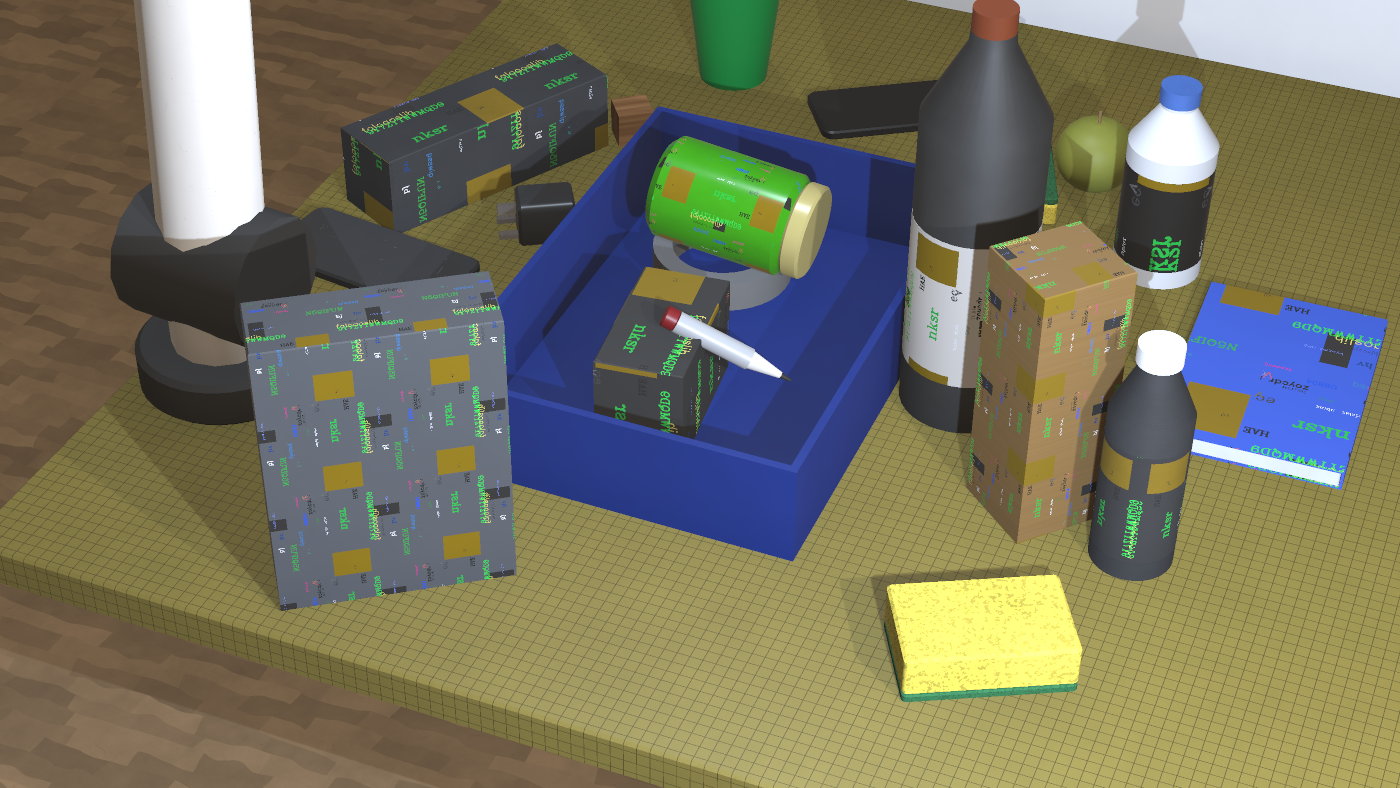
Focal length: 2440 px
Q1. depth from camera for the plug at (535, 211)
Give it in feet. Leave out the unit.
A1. 6.1

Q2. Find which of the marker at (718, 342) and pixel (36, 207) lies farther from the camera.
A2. pixel (36, 207)

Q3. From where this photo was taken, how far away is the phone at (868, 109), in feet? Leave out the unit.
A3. 6.7

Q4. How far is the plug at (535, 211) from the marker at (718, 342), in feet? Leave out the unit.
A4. 0.9

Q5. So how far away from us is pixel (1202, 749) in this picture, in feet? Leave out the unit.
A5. 4.8

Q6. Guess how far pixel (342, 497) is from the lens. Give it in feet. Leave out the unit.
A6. 5.0

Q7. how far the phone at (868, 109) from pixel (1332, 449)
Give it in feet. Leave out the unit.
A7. 1.8

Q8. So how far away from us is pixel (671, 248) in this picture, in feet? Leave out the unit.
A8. 6.0

